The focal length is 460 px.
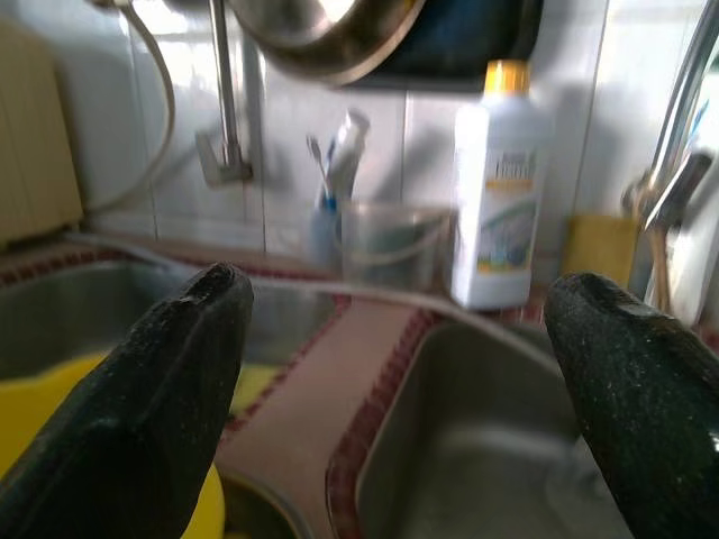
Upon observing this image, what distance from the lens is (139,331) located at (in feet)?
0.223

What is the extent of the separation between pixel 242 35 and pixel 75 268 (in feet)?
1.181

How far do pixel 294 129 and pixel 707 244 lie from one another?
1.436ft

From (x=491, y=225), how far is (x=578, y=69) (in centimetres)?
18.2

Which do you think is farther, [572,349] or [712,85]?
[712,85]

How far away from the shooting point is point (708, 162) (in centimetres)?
35.4

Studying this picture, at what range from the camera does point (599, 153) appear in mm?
452

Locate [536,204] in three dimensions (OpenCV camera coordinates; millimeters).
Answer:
(163, -55, 416)

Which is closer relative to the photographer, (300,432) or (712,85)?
(300,432)

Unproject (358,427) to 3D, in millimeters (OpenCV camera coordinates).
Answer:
(0, 101, 281)

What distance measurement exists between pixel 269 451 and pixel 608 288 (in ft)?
0.728

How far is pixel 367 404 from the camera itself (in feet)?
0.992

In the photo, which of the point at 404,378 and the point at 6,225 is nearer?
the point at 404,378

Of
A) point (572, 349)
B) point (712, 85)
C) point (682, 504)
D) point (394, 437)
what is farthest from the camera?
point (712, 85)

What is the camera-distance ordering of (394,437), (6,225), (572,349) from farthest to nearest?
(6,225)
(394,437)
(572,349)

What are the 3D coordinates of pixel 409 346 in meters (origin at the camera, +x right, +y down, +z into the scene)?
(0.043, 0.070, 0.386)

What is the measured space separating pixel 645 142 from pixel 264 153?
0.421 m

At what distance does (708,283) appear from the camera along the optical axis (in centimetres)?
39.9

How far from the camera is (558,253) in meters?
0.488

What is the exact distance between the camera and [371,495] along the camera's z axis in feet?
0.870

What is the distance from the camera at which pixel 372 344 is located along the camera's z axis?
378mm

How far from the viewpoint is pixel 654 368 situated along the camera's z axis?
0.218ft

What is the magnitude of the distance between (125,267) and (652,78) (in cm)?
63.0
